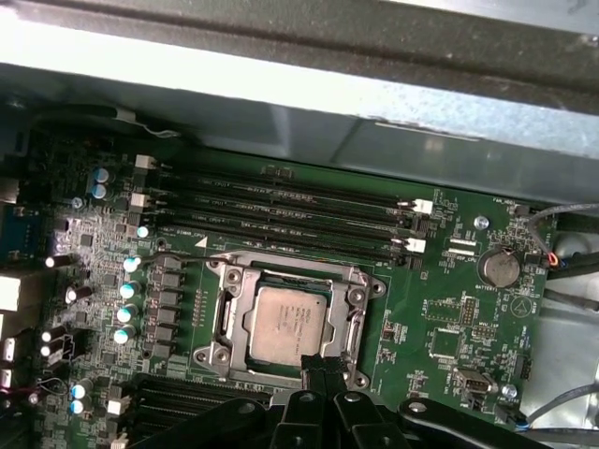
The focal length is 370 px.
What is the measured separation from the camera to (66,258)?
0.210 m

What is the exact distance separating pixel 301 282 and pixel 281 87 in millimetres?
158

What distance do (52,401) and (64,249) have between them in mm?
91

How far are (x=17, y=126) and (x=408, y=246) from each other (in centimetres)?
19.5

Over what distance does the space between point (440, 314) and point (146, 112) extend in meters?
0.187

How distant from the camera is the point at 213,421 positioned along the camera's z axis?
9.5 centimetres

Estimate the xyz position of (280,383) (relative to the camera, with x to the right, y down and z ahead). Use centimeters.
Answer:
(-1.1, 8.8, 21.0)

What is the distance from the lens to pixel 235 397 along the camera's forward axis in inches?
8.32

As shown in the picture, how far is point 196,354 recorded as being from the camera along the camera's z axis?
0.213 m

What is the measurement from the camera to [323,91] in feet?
0.198

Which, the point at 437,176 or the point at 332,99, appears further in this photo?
the point at 437,176

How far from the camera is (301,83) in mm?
60

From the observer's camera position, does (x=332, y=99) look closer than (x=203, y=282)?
Yes

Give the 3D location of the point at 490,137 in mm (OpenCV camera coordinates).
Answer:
(32, -15, 61)

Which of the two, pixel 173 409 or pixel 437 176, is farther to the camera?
pixel 173 409

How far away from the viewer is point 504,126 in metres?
0.061

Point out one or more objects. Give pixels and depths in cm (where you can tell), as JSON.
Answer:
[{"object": "cpu cover", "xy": [227, 316], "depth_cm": 20.8}, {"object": "green motherboard", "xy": [449, 309], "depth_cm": 21.3}, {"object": "thin wire locking lever", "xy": [192, 257]}, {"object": "coin battery", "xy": [497, 268], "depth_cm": 20.5}]

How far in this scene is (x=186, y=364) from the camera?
0.706 ft
